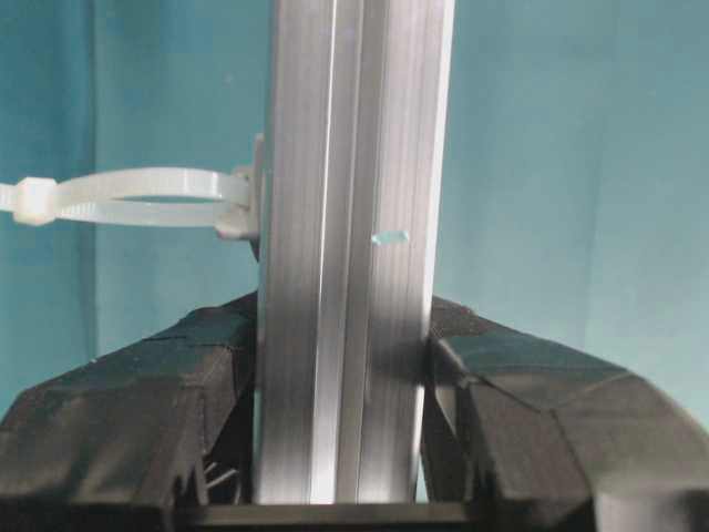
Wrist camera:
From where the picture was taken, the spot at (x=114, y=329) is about 0.498 meters away.
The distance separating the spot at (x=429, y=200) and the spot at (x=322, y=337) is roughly 0.028 meters.
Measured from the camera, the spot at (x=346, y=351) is 0.118 meters away.
